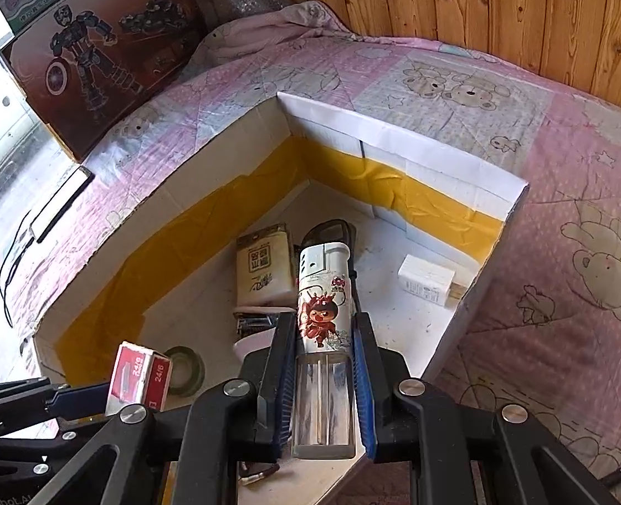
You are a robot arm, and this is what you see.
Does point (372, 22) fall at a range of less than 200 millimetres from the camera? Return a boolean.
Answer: false
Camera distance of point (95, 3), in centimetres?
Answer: The depth is 45.5 centimetres.
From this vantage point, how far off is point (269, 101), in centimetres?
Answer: Approximately 27.9 centimetres.
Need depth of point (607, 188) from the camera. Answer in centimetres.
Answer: Depth: 26.7 centimetres.
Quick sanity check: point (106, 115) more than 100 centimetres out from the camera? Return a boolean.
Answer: false
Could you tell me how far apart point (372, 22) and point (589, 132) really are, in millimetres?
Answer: About 429 millimetres apart.
